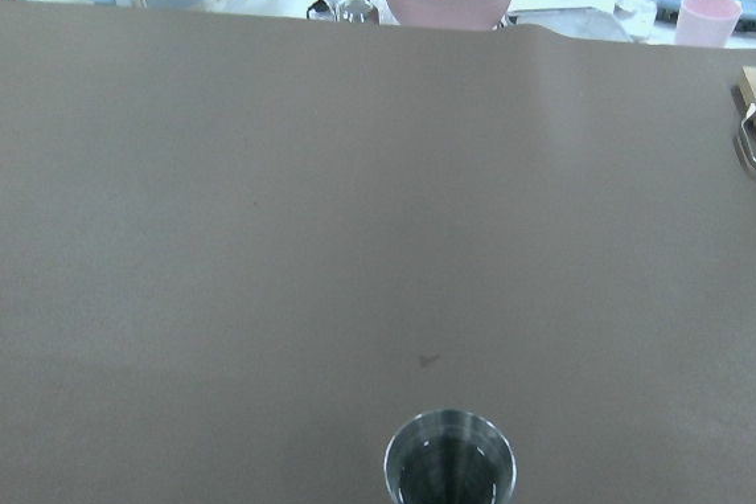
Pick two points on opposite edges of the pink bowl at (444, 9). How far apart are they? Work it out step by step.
Real size ≈ 16.4 cm
Opposite edges: (386, 0), (510, 0)
Size in pixels = 510 − 386 = 124 px
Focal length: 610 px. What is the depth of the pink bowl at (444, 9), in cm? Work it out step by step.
Depth = focal length × real size / size in pixels = 610 × 16.4 / 124 = 80.7 cm
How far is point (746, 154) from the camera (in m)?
0.539
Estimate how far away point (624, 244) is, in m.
0.467
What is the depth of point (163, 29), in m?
0.692
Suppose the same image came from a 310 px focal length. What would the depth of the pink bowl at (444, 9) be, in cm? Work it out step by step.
Depth = focal length × real size / size in pixels = 310 × 16.4 / 124 = 41.0 cm
